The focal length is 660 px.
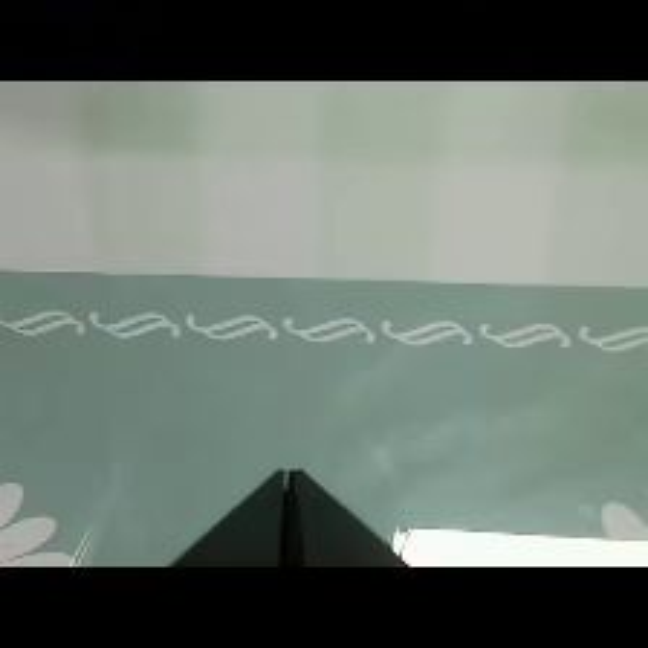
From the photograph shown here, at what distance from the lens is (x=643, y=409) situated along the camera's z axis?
0.910ft

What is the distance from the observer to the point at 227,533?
0.147 m

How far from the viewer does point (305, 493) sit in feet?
0.574

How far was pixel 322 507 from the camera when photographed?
0.164 metres
